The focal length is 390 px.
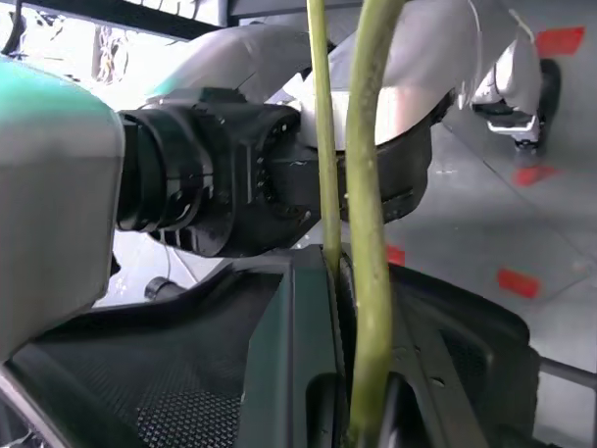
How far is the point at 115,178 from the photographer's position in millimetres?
148

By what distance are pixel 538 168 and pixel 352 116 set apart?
2.511 feet

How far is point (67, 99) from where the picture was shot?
0.467 feet

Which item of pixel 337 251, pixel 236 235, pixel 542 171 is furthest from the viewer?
pixel 542 171

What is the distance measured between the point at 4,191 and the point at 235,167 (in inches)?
3.54

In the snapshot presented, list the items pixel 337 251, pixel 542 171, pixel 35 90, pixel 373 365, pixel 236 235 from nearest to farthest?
pixel 373 365 → pixel 337 251 → pixel 35 90 → pixel 236 235 → pixel 542 171

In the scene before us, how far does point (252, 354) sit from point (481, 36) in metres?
0.334

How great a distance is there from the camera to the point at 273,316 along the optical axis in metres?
0.073

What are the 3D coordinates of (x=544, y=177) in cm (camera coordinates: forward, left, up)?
(69.4, -44.1, 8.3)

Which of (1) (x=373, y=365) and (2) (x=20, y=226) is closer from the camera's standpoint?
(1) (x=373, y=365)

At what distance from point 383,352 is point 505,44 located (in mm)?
384

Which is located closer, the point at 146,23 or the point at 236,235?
the point at 236,235

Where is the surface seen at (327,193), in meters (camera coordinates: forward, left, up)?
(0.100, -0.008, 0.008)

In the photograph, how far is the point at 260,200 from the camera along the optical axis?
191 millimetres

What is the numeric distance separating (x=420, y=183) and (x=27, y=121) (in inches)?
8.95

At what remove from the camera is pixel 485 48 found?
315mm

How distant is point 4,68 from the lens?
5.42 inches

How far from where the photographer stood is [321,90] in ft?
0.332

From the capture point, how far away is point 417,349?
6.8 centimetres

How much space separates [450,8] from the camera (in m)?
0.281

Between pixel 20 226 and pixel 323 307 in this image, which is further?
pixel 20 226

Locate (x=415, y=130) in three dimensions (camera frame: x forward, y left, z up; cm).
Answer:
(23.8, -7.2, 5.7)

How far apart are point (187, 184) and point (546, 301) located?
782 millimetres
